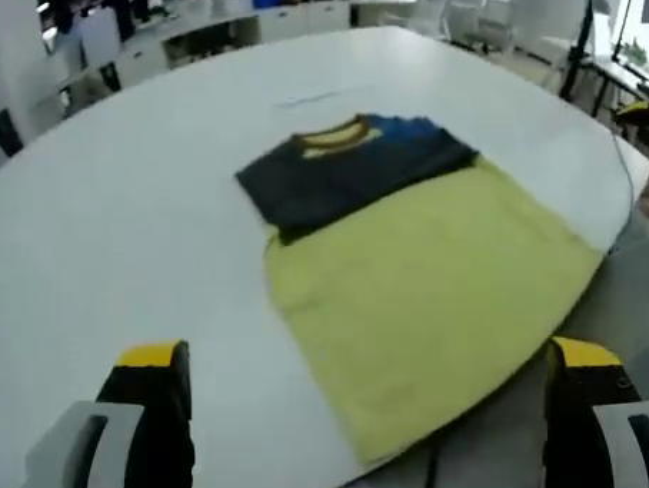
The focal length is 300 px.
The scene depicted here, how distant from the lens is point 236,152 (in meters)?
0.461

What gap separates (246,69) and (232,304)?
28.73 inches

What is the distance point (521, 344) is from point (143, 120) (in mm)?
821

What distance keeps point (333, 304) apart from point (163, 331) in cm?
17.9

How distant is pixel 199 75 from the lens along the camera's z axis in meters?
0.767

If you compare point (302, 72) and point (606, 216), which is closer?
point (606, 216)

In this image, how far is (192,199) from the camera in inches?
15.55

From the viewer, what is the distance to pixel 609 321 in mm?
225

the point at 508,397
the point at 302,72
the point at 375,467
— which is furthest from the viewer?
the point at 302,72

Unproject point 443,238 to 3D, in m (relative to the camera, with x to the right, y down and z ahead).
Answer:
(0.133, -0.005, 0.322)

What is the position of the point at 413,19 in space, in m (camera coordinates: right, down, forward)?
(0.651, -1.760, 1.832)

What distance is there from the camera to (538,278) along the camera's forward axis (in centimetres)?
27.3

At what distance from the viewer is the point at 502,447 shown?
18.2cm

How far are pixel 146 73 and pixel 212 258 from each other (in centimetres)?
224.0

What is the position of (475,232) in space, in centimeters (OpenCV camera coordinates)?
(17.5, -1.1, 32.2)

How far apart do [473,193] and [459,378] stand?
245mm

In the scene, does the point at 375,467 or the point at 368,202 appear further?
the point at 368,202

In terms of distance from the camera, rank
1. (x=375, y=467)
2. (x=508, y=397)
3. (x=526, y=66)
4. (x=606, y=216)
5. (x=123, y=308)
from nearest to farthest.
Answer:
1. (x=375, y=467)
2. (x=508, y=397)
3. (x=123, y=308)
4. (x=606, y=216)
5. (x=526, y=66)

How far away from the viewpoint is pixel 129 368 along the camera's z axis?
0.264 ft

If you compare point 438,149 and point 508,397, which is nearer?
point 508,397

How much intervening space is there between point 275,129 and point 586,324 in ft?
1.779

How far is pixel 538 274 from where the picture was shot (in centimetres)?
27.6

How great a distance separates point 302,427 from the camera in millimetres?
213
